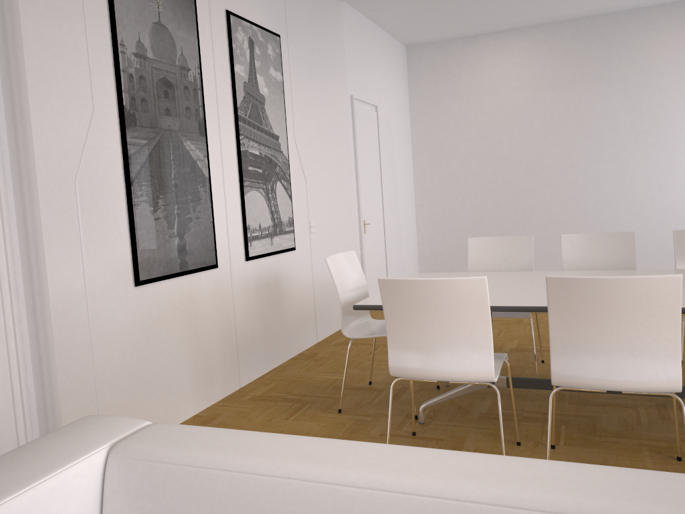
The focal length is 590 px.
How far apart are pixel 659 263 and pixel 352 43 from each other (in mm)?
4965

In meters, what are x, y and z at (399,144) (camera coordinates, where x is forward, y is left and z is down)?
(8.48, -0.82, -1.43)

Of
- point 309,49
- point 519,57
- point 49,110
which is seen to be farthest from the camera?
point 519,57

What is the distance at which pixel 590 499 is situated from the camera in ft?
2.61

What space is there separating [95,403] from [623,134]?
7.39m

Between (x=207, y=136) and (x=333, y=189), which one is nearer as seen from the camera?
(x=207, y=136)

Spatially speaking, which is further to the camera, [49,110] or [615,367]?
[49,110]

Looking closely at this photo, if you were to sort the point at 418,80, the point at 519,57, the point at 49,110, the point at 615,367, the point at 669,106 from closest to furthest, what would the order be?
the point at 615,367 → the point at 49,110 → the point at 669,106 → the point at 519,57 → the point at 418,80

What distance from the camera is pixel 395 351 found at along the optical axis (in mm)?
2687

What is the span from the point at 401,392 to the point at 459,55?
620 cm

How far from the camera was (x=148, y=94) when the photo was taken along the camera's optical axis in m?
3.38

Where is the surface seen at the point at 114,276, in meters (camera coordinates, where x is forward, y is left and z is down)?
(3.11, 1.20, 0.17)

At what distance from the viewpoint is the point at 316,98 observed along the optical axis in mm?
5528

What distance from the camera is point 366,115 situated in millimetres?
7185

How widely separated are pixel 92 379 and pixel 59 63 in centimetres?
155

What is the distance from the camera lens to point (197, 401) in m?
3.73

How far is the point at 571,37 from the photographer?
26.4 ft

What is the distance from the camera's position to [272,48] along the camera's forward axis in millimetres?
4737

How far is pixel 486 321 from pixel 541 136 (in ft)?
21.3

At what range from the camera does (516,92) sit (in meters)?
8.40

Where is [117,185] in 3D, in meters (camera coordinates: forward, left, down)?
(3.16, 1.20, -0.32)

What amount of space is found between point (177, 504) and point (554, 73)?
834 centimetres

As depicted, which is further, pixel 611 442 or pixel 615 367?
pixel 611 442
